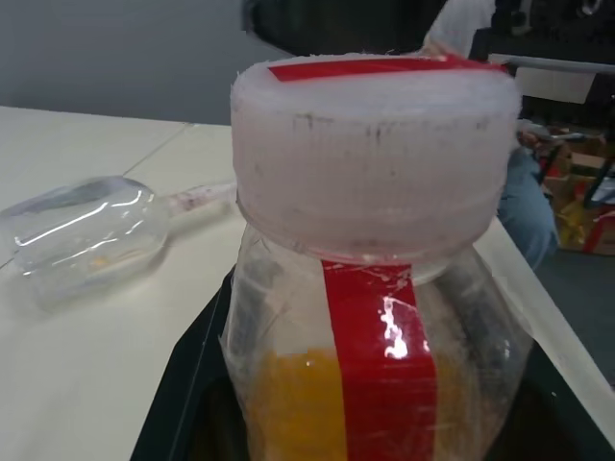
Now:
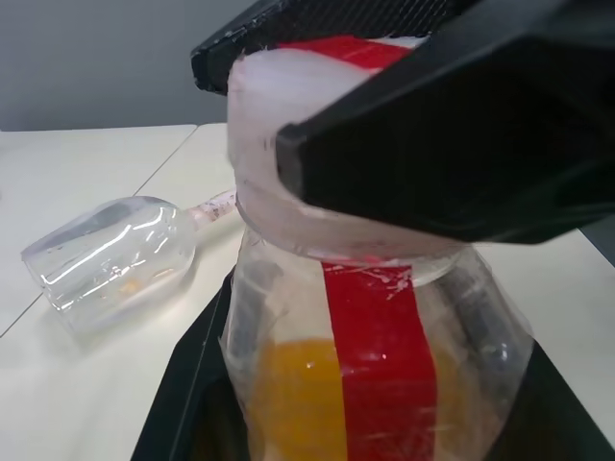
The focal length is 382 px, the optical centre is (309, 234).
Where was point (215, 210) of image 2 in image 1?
[191, 201]
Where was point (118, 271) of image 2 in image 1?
[90, 244]
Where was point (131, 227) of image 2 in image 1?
[108, 204]
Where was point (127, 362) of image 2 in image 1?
[86, 330]
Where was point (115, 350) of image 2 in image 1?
[77, 318]
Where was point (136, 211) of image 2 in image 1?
[116, 192]
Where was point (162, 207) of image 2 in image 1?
[141, 191]
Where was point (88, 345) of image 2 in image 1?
[51, 311]
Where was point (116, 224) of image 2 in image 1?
[94, 201]
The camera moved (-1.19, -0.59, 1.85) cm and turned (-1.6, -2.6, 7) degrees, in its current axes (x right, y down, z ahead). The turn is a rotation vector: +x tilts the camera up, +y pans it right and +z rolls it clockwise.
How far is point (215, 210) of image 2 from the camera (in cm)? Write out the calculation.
Same point in image 1: (191, 201)
Lens distortion: small
Without the rotation = (191, 201) rotated by (1.6, 2.6, -7) degrees = (206, 204)
Parallax in x = 206 - 215 = -9 px, too small to triangulate
Depth by eye ≈ 27.2 cm
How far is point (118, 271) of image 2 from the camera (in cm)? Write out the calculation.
Same point in image 1: (90, 244)
Lens distortion: small
Without the rotation = (90, 244) rotated by (1.6, 2.6, -7) degrees = (115, 258)
Parallax in y = 258 - 271 = -13 px
Pixels from centre = 258 - 234 = 24 px
Depth = (focal length × move down - pixels from centre × move ahead) / parallax = (382 × (-0.59) - 24 × 1.85) / (-13) = (-225.38 - 44.4) / (-13) = -269.78 / (-13) = 20.8 cm
